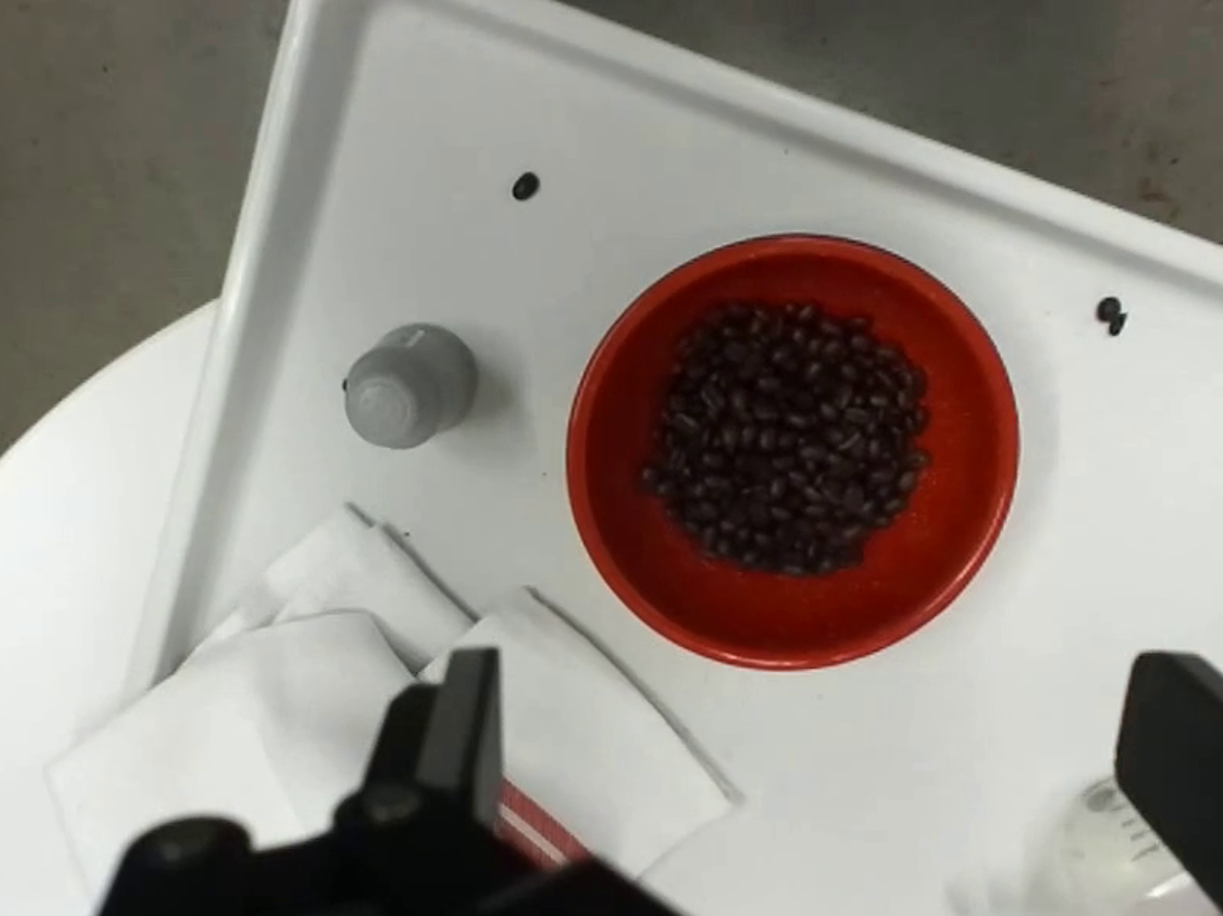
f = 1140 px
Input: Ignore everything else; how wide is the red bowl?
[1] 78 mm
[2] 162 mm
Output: 2
